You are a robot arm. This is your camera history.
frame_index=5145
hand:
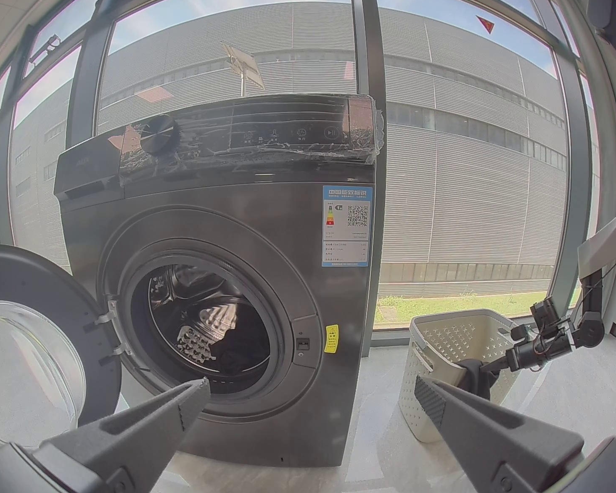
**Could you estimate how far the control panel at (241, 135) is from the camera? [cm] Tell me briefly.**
Its depth is about 26.4 cm.

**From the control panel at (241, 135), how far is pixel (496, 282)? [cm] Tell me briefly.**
My estimate is 139.9 cm.

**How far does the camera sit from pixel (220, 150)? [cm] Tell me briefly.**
About 26.5 cm.

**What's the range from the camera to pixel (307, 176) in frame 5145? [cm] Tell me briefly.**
It's about 27.8 cm away.

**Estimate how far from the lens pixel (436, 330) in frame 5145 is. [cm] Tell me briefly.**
64.3 cm, roughly.

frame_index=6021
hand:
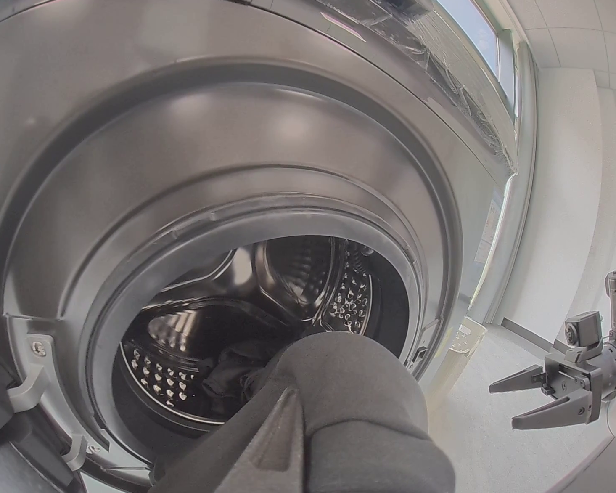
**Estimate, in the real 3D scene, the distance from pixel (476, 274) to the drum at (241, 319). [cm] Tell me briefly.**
Just about 43.8 cm.

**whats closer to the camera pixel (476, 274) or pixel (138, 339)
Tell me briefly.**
Pixel (476, 274) is closest.

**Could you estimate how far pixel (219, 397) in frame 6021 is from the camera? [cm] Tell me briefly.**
About 28.3 cm.

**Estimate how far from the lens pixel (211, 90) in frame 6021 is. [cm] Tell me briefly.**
The camera is 8.8 cm from pixel (211, 90) in frame 6021.

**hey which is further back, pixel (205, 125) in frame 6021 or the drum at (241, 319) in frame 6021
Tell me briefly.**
The drum at (241, 319) in frame 6021, it's more distant.

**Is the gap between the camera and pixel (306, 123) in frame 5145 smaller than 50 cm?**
yep

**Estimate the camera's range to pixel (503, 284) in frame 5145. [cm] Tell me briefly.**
Close to 98.9 cm.

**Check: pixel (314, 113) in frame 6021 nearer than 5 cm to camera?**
nope

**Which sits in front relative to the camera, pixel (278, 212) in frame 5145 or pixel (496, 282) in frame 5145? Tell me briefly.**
pixel (278, 212) in frame 5145

